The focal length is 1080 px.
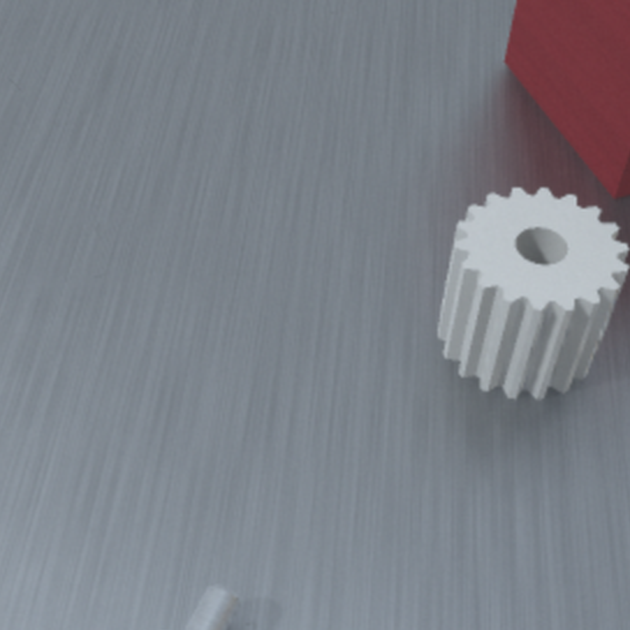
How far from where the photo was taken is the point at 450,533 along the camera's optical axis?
0.566 feet

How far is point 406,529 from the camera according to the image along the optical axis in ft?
0.57

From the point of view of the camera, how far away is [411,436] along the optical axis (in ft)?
0.61

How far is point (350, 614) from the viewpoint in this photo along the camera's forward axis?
0.534 ft

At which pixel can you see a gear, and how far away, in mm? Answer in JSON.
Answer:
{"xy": [529, 304], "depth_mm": 175}

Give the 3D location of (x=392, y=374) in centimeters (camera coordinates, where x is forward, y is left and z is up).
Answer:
(19.3, -1.4, -1.1)

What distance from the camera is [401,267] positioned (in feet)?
0.69

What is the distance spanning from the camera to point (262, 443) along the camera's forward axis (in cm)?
18.3

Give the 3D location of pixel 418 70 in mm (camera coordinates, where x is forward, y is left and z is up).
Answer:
(252, -24, 56)

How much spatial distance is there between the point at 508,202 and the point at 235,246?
55 millimetres

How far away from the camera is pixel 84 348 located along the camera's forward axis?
195 mm

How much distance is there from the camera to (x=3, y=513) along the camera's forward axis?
6.77 inches
